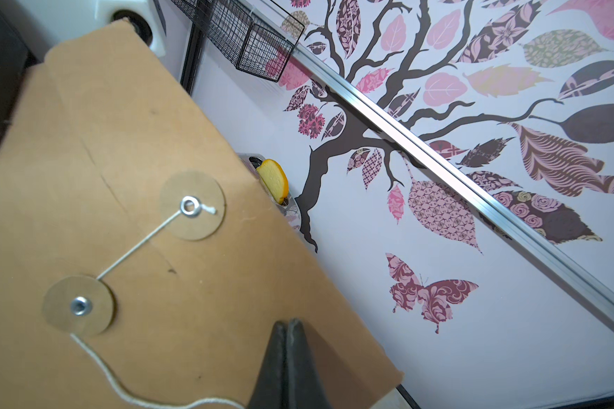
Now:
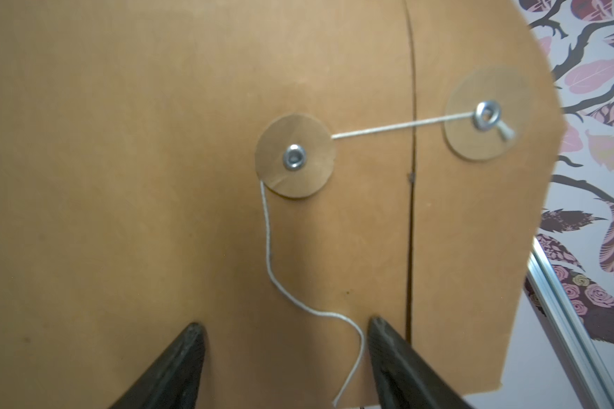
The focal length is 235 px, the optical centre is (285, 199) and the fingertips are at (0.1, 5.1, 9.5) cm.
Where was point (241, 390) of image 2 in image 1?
out of view
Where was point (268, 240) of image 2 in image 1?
[107, 372]
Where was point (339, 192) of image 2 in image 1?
[132, 309]
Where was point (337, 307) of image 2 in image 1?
[200, 393]
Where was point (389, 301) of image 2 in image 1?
[242, 365]
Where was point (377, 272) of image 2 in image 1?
[211, 348]
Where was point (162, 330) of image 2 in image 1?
out of view
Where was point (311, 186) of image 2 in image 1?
[106, 317]
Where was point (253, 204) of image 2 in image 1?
[78, 352]
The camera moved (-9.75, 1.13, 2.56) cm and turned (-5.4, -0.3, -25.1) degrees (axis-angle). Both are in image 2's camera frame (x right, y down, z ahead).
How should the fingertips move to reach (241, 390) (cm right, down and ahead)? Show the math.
In image 1: out of view, so can't triangulate
Depth by eye ≈ 10.1 cm
Right of the camera ≈ -1.9 cm
Down from the camera ≈ 7.7 cm
Offset = (right, down, depth) − fingertips = (-1.9, 7.7, 10.1) − (0.1, 5.1, 9.5) = (-2.0, 2.6, 0.6) cm
If I closed now, would that point be between the fingertips? no
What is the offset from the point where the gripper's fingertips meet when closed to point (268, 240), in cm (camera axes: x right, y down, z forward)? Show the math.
In image 1: (107, 372)
Lens distortion: small
Corrected for the turn = (107, 372) rotated by (5.4, 0.3, 25.1) degrees = (68, 255)
Shift in x = 68 − 268 = -200 px
Pixels from centre = 68 − 285 = -217 px
Depth = (focal length × move right − pixels from centre × move ahead) ÷ shift = (235 × (-9.75) − (-217) × 2.56) ÷ (-200) = (-2291.25 − (-555.52)) ÷ (-200) = -1735.73 ÷ (-200) = 8.7 cm
Right of the camera = (x − centre x) × depth ÷ focal length = (268 − 285) × 8.7 ÷ 235 = -0.6 cm
Down from the camera = (y − centre y) × depth ÷ focal length = (240 − 199) × 8.7 ÷ 235 = 1.5 cm
Offset = (right, down, depth) − fingertips = (-0.6, 1.5, 8.7) − (0.1, 5.1, 9.5) = (-0.7, -3.6, -0.8) cm
If I closed now, would that point be between the fingertips? no
